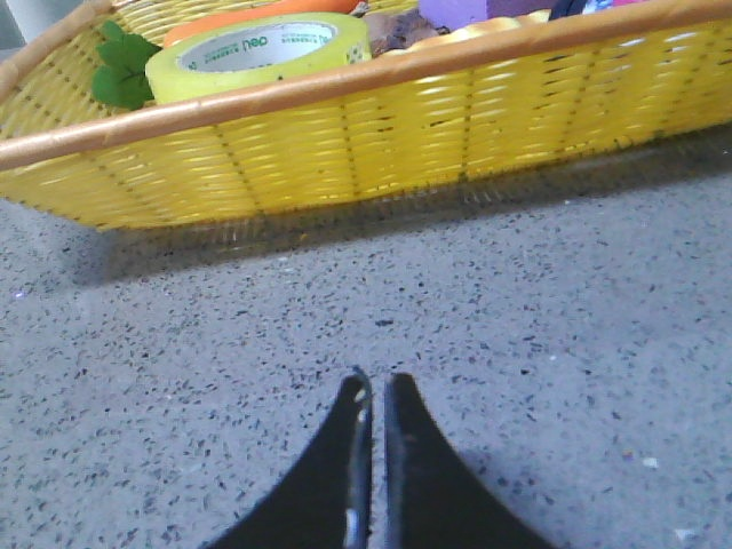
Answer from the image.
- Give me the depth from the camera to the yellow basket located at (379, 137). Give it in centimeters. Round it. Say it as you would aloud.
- Twenty-one centimetres.
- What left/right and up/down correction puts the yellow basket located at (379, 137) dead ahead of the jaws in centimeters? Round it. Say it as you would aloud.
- Zero centimetres right, then four centimetres up.
